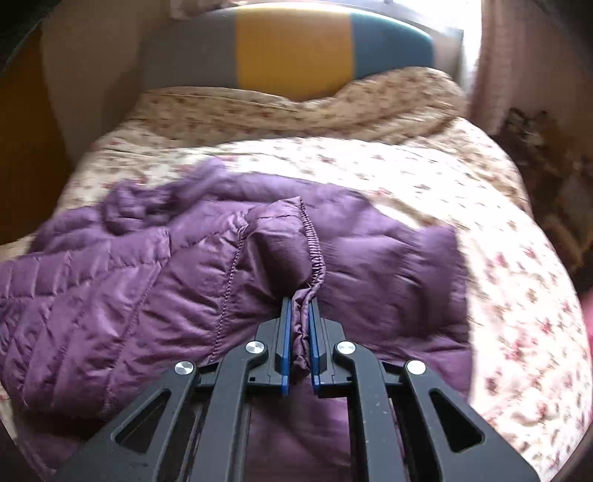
Identify the one closer to the camera: pixel x=125, y=329 or pixel x=471, y=256. Answer in JSON.
Answer: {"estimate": "pixel x=125, y=329"}
Please tell me the depth of pixel x=313, y=166 as seen from the camera. I need it in m. Answer in JSON.
Answer: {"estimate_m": 0.372}
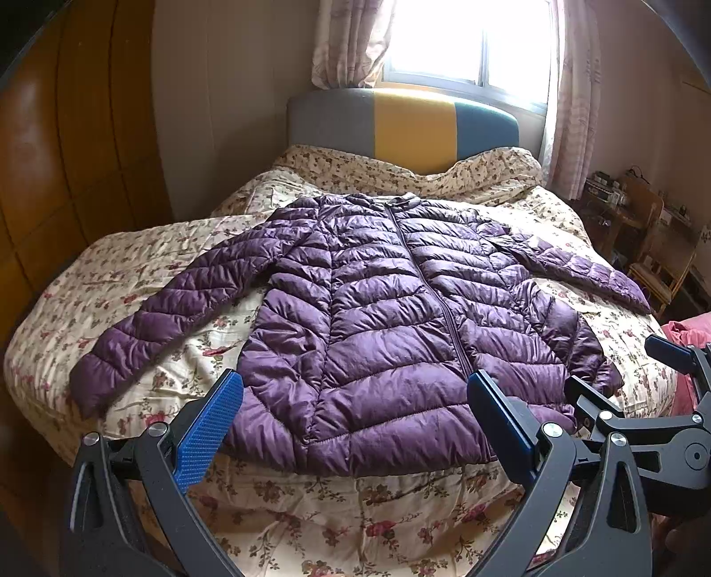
Identify the one closer to the camera: pixel x=121, y=248 or pixel x=340, y=339. Answer in JSON.
Answer: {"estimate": "pixel x=340, y=339"}
Please tell me the depth of pixel x=385, y=233 as seen from the camera. I need it in m. Answer in JSON.
Answer: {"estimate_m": 0.481}
